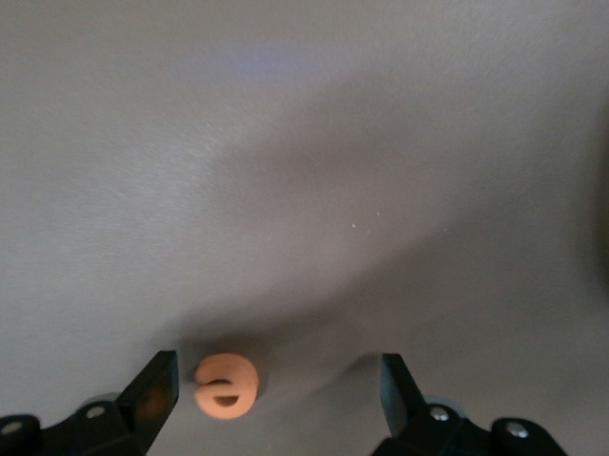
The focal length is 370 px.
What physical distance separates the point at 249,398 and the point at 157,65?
0.442 feet

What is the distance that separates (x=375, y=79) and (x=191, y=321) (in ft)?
0.40

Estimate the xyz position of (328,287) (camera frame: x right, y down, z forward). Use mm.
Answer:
(9, 24, 150)

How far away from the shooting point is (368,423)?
159 millimetres

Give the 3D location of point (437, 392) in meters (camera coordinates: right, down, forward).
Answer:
(0.056, 0.070, 0.157)

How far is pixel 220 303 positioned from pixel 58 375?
0.08 metres

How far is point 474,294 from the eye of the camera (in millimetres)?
150

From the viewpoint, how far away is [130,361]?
6.14 inches

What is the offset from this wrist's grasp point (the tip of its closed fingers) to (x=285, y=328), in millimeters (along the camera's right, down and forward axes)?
(2, -19, -11)

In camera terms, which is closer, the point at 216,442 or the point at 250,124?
the point at 250,124

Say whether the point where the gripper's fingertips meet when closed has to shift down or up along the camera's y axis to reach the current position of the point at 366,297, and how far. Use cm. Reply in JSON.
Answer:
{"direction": "up", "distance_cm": 3.2}

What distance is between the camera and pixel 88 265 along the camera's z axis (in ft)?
0.49

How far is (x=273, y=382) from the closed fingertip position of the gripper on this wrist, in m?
0.01

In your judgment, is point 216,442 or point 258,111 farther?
point 216,442

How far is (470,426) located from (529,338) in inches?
2.55

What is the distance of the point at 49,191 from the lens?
0.14 m

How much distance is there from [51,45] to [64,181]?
0.168ft

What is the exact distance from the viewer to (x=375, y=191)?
14.4 cm

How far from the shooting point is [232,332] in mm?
153

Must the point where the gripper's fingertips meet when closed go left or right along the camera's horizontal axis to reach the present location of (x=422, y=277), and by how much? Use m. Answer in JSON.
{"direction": "right", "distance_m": 0.058}

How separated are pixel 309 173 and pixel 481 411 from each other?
126 mm

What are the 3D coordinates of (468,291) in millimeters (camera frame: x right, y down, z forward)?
(66, 25, 150)

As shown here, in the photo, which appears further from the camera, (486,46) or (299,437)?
(299,437)

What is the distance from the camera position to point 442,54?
13.6 centimetres

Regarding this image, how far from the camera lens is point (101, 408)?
10.9 cm
